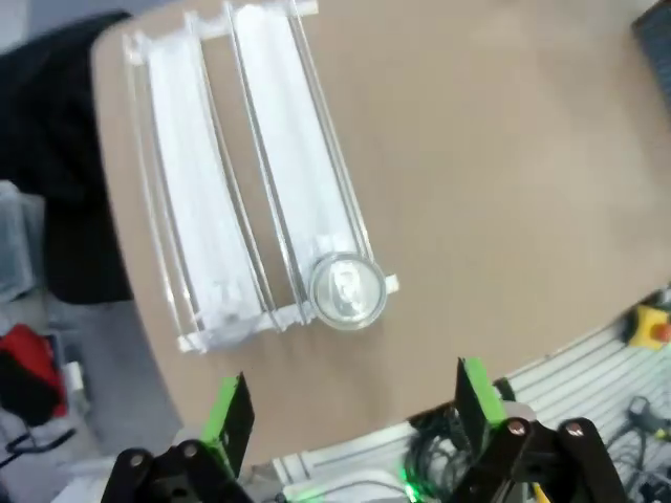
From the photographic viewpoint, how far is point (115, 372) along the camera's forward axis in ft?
4.124

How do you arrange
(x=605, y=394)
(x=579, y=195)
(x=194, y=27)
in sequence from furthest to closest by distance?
(x=605, y=394) → (x=579, y=195) → (x=194, y=27)

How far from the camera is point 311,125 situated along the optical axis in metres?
0.397

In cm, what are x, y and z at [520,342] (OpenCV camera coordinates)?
(21.9, 8.8, 42.9)

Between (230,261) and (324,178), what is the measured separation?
0.134m

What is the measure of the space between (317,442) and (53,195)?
2.796 ft

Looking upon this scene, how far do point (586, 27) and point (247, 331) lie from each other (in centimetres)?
68.4

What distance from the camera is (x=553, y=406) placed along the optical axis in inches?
22.99

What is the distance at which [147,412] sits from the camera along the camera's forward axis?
4.160 ft

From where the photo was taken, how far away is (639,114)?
0.448 metres

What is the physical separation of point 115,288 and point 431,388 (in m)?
0.826

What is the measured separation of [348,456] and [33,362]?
1.189 m

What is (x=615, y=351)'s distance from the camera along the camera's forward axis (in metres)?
0.595

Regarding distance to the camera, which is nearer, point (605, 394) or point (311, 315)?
point (311, 315)

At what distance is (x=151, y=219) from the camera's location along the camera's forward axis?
38.6cm

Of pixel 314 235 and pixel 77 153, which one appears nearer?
pixel 314 235

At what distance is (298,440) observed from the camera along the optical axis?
1.335 ft

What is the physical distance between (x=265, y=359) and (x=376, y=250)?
0.171 m

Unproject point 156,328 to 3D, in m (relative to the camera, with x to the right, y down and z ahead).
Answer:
(-0.210, 0.065, 0.390)

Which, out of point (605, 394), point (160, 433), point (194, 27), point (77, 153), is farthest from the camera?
point (160, 433)

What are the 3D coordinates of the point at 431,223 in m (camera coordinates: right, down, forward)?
(0.099, -0.053, 0.416)

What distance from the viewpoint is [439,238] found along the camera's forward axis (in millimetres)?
417
